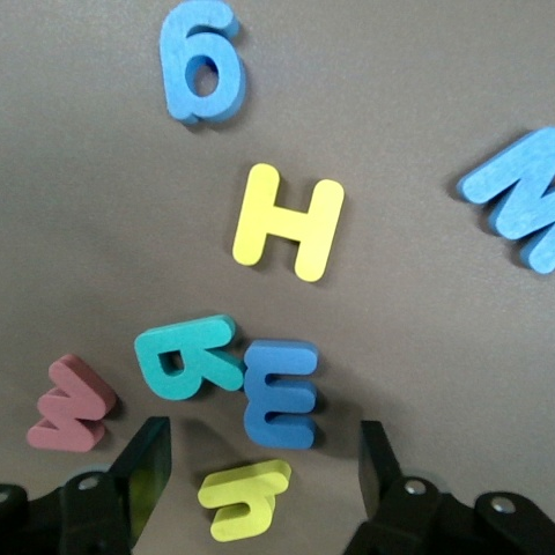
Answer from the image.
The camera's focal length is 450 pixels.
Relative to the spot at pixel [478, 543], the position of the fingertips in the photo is higher.
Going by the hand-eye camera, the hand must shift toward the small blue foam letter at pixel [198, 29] up.
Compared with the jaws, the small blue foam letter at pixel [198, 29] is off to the left.
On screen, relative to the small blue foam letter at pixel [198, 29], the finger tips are lower.
